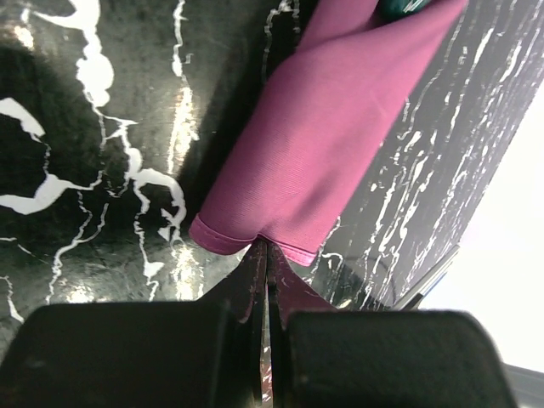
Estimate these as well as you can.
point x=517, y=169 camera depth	0.624 m.
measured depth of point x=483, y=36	0.261 m.
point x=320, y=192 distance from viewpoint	0.148 m.
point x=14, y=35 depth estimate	0.069 m.
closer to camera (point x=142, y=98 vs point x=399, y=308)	Point x=142, y=98.
